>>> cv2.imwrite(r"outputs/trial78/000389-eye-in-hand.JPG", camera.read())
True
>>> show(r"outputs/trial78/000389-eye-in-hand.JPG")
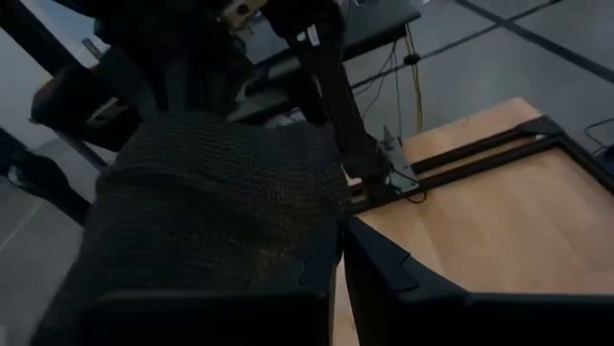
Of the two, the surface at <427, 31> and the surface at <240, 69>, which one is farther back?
surface at <427, 31>
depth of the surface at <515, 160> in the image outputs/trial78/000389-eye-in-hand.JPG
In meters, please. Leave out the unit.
0.64
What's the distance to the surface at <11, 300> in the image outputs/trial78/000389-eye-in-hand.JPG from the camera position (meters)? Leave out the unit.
2.52
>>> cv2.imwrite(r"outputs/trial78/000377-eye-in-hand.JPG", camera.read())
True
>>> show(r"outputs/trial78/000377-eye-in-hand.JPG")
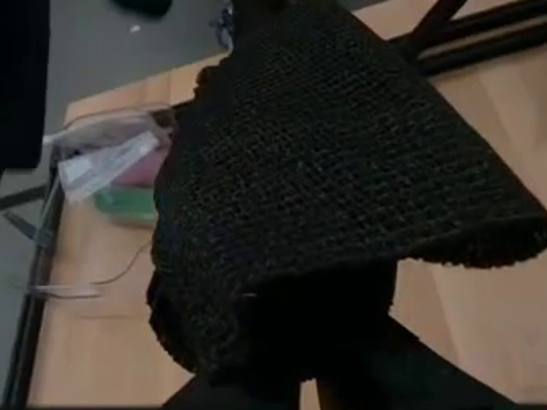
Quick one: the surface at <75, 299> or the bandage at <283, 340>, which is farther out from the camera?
surface at <75, 299>
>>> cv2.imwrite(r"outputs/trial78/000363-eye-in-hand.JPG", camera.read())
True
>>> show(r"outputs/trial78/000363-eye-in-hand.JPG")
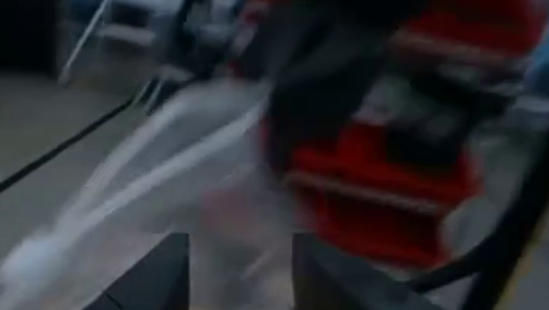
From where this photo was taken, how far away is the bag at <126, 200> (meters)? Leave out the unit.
0.14
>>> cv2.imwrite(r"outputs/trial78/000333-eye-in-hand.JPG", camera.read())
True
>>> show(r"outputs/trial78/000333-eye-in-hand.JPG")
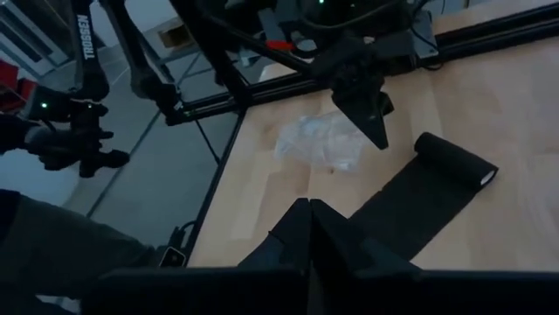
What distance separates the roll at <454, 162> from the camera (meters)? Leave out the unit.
0.38
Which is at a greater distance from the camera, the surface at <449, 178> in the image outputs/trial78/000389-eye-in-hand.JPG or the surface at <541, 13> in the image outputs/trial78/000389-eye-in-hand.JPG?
surface at <541, 13> in the image outputs/trial78/000389-eye-in-hand.JPG
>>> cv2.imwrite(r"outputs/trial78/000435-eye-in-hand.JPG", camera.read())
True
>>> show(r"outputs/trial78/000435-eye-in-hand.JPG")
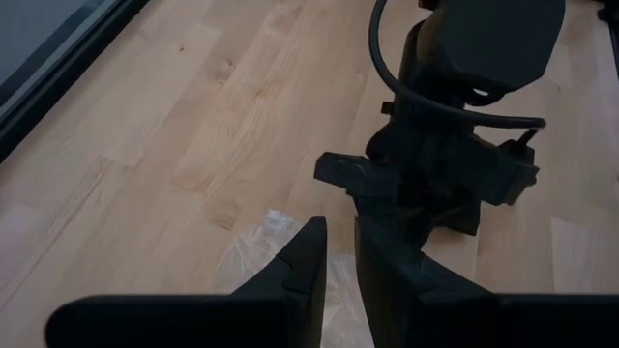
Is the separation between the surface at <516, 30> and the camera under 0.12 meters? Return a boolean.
false
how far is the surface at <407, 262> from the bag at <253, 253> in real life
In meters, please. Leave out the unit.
0.27
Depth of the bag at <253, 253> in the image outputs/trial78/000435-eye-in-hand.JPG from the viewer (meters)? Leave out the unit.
0.32
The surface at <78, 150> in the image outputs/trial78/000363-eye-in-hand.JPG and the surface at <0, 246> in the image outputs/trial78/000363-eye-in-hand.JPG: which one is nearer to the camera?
surface at <0, 246> in the image outputs/trial78/000363-eye-in-hand.JPG
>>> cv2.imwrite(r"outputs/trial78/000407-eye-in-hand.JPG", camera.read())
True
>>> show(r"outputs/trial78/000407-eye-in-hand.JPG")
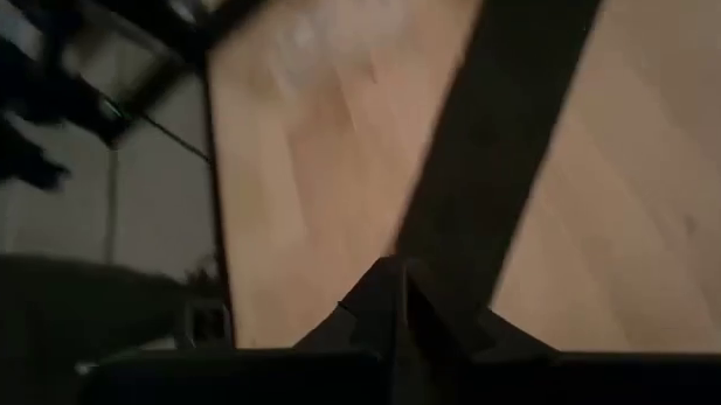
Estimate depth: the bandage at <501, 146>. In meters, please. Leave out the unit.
0.30
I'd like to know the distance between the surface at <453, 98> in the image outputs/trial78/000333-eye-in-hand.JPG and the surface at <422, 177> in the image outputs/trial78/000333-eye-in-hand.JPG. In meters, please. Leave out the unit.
0.18
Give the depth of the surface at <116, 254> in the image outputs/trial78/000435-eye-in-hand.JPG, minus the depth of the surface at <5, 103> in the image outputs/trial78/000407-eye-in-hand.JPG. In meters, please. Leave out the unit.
-0.26
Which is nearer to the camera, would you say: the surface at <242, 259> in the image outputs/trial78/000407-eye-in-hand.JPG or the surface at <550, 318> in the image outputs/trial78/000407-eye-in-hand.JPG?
surface at <550, 318> in the image outputs/trial78/000407-eye-in-hand.JPG
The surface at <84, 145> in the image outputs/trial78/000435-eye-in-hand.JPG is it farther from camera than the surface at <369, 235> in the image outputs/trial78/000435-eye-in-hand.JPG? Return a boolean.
true
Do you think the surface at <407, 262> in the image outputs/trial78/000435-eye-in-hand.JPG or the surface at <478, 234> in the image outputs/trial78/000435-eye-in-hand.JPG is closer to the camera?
surface at <407, 262> in the image outputs/trial78/000435-eye-in-hand.JPG
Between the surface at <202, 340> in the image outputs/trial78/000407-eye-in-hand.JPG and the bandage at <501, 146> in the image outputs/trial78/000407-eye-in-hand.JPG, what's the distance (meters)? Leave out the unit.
0.33
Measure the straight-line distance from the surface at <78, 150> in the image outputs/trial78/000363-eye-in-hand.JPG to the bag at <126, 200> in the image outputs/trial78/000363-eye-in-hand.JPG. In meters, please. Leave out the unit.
3.64
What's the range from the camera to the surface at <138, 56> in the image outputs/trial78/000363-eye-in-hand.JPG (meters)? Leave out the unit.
5.50
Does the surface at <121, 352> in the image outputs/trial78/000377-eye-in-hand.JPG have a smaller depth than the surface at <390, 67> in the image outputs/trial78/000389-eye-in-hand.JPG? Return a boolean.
true
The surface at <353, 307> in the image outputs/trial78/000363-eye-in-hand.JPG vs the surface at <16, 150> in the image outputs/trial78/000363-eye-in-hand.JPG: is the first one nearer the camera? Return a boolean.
true
